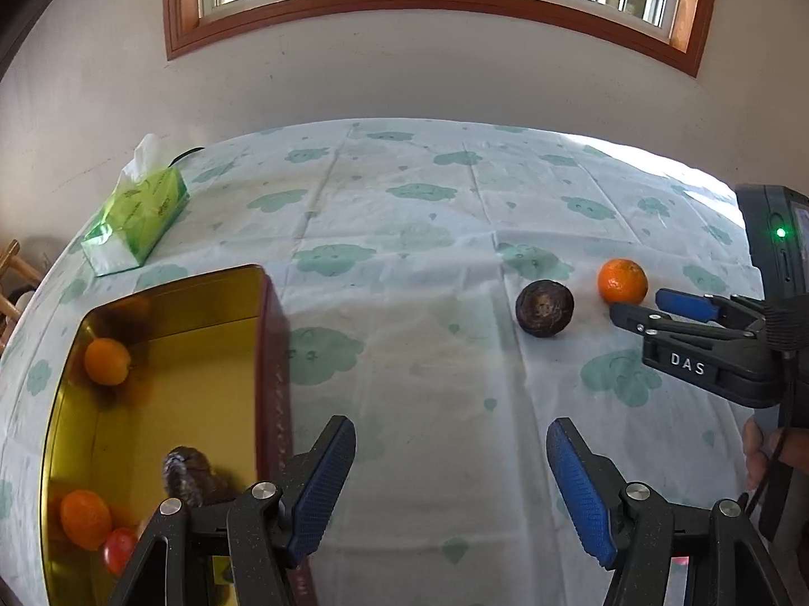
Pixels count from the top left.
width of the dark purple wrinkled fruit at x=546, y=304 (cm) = 3.7
